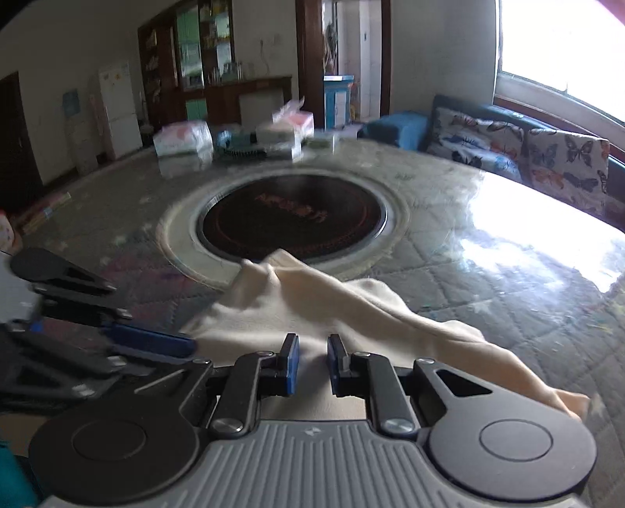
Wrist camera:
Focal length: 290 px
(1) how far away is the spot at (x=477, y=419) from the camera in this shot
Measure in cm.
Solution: Somewhere near 5.2 cm.
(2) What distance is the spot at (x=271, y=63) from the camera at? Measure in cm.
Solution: 228.2 cm.
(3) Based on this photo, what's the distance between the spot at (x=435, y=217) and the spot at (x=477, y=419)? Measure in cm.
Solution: Roughly 33.1 cm.
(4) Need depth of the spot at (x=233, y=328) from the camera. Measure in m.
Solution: Roughly 0.171 m.
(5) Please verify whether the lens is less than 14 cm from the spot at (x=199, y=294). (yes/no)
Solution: No.
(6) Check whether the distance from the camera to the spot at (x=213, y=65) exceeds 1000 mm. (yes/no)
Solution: Yes.
